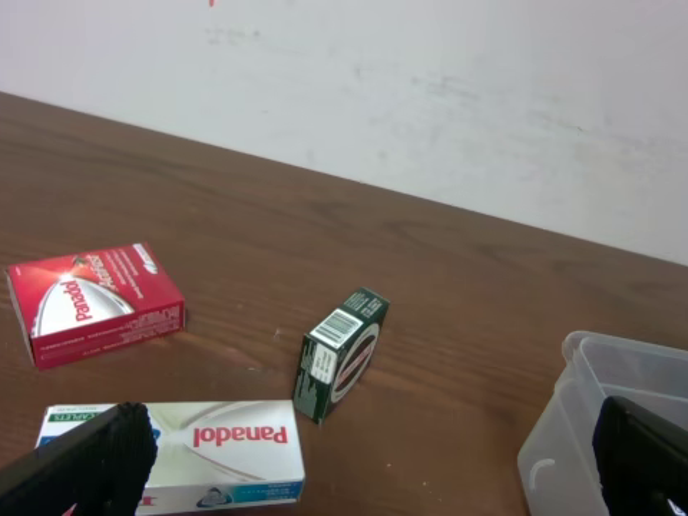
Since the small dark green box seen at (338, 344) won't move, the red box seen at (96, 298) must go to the right in the image to meet it.
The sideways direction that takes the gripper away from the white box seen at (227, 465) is right.
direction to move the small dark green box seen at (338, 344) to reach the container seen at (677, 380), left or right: right
